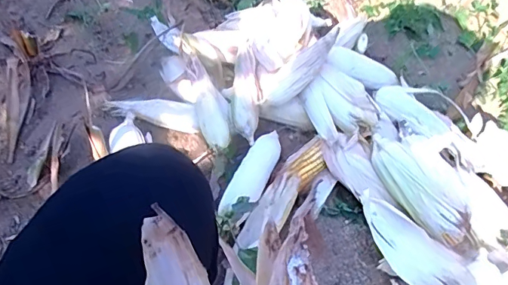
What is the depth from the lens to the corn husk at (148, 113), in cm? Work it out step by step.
Edge pixels: (103, 102), (197, 120)
Actual size across the view: about 18.2 cm
Apparent size = sqrt((197 - 103)^2 + (120 - 102)^2) = 96 px
Focal length: about 440 px
Distance = focal length * actual size / apparent size = 440 * 18.2 / 96 = 83.4 cm
